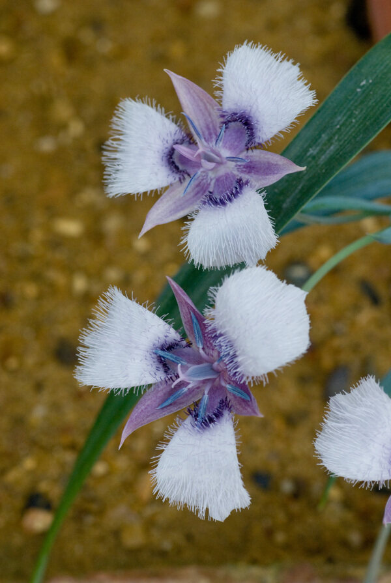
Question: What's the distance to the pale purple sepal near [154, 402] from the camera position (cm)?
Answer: Approximately 13.3 cm.

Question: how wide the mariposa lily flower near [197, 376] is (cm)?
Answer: Approximately 3.6 cm.

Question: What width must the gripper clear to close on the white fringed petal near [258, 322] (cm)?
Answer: Approximately 1.4 cm.

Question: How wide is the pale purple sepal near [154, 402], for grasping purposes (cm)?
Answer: Approximately 0.5 cm.

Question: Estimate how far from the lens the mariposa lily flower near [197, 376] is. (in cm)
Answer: Approximately 12.9 cm.

